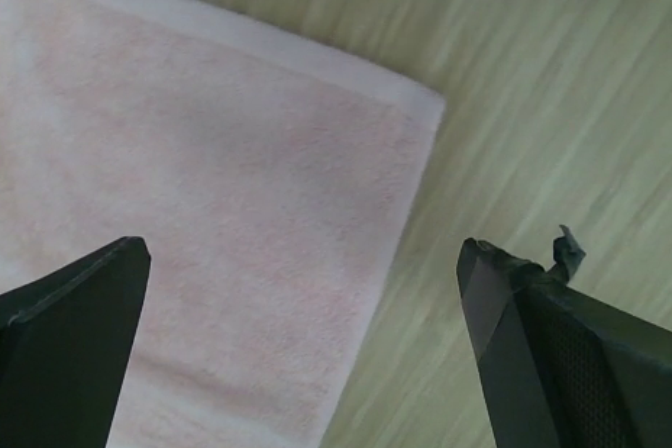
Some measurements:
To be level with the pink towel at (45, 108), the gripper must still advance 0.111 m.
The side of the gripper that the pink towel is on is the left.
